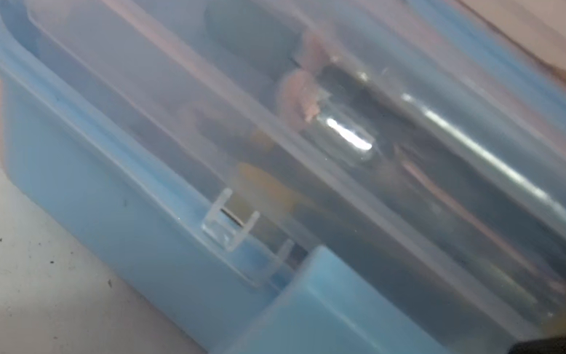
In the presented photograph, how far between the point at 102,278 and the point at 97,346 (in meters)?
0.024

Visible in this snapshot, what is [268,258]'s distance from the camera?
12.3 cm

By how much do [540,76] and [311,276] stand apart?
0.064m

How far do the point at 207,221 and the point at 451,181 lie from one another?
0.173 ft

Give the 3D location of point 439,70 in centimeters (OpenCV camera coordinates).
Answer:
(2.6, -1.8, 9.9)

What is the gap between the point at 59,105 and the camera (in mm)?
120

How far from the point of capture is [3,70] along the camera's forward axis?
0.118 m

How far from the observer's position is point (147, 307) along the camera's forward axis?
0.579ft

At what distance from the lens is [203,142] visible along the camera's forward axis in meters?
0.118

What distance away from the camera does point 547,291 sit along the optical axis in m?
0.115

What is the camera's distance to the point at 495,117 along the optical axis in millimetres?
101

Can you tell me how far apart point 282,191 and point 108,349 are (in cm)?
9.2

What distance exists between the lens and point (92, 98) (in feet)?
0.398

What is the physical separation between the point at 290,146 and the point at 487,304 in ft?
0.171

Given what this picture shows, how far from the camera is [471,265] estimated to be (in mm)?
117

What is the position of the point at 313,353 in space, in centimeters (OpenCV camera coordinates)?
(0.5, 3.5, 10.8)

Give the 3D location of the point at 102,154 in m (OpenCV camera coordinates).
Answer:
(-0.048, -0.006, 0.121)
